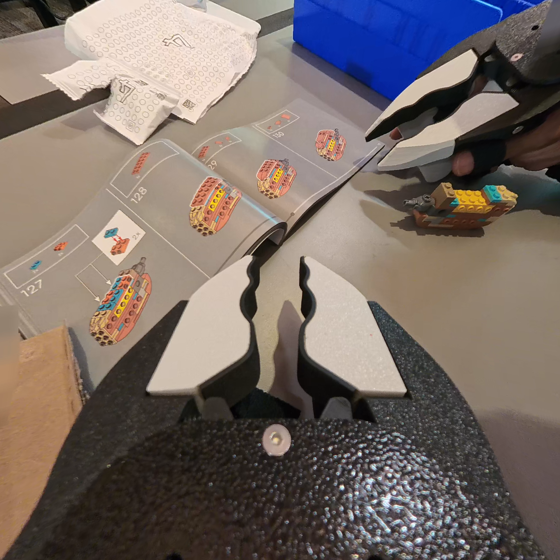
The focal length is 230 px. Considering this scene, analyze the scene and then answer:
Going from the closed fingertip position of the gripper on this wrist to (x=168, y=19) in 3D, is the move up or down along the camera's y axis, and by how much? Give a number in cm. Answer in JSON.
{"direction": "up", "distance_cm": 32.0}

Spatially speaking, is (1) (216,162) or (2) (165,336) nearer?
(2) (165,336)

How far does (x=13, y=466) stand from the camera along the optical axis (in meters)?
0.117

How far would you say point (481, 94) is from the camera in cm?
17.5

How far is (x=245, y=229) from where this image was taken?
0.159m

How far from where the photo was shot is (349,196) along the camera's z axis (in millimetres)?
231

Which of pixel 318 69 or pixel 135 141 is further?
pixel 318 69

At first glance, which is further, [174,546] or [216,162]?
[216,162]

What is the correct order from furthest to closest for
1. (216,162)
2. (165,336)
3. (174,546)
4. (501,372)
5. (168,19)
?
1. (168,19)
2. (216,162)
3. (501,372)
4. (165,336)
5. (174,546)

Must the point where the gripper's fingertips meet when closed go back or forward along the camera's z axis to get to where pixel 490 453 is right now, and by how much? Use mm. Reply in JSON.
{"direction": "back", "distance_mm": 92}

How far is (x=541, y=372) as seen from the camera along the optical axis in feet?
0.550

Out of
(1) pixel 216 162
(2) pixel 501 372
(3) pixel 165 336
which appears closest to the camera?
(3) pixel 165 336

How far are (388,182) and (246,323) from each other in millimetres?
235

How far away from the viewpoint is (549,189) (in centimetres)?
26.2

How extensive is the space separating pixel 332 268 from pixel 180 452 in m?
0.164

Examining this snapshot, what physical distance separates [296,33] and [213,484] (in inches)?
20.73

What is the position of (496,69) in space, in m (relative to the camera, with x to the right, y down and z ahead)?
(0.169, -0.164, 0.183)

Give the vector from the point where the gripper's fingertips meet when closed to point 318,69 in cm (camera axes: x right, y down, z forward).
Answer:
(5.7, -29.4, 19.8)

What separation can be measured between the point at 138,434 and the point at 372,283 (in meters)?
0.176

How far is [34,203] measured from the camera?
0.193 meters

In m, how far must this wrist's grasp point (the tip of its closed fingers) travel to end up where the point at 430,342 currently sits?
0.127

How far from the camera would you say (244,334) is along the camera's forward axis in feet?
0.256

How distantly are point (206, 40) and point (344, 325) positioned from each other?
40.9 centimetres

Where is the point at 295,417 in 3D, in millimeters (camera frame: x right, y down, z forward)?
(9, 83, 142)

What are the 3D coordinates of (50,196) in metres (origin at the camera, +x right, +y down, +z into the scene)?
(-0.193, -0.070, 0.198)

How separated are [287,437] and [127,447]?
0.035 m

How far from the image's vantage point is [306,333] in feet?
0.258
